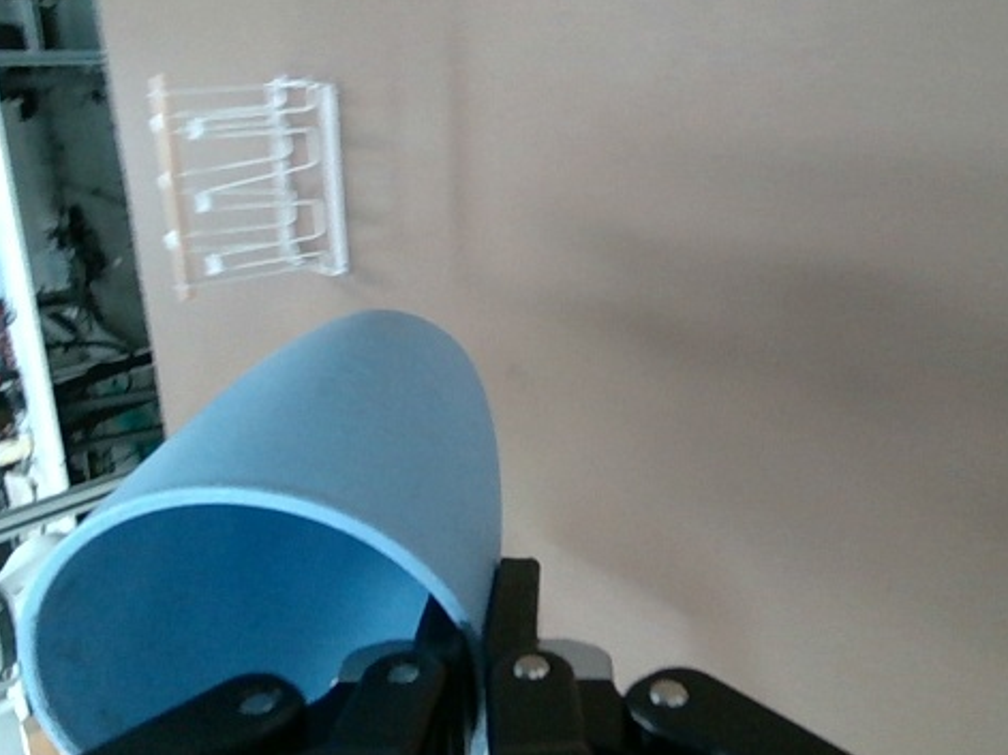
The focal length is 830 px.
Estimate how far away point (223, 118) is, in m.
1.148
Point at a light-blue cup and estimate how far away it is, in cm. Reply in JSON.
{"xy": [287, 533], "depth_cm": 20.3}
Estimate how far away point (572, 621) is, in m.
0.863
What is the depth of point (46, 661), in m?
0.141
